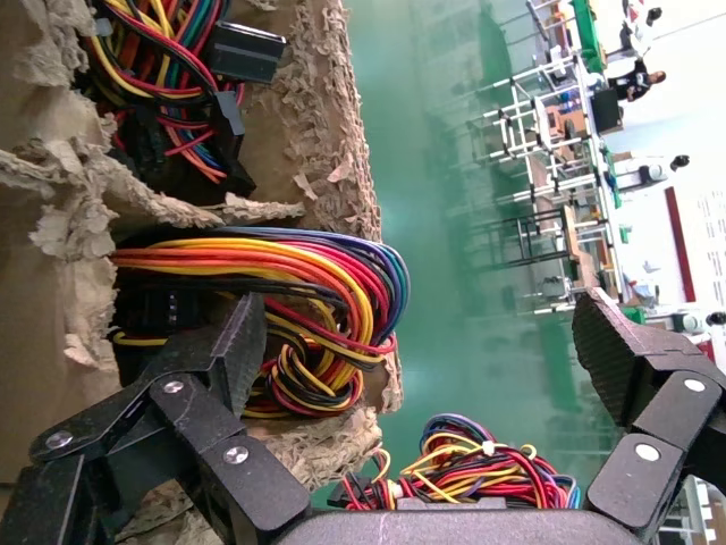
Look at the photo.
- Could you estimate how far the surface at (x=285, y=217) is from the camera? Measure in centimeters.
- Somewhere near 19.7 cm.
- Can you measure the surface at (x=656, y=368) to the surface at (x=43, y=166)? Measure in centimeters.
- Close to 14.8 cm.
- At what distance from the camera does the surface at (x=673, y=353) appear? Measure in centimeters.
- Approximately 11.1 cm.
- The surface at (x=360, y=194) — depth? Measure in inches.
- Its depth is about 7.6 in.
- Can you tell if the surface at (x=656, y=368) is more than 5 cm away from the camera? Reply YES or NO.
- YES
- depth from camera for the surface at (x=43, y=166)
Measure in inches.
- It's about 4.7 in away.
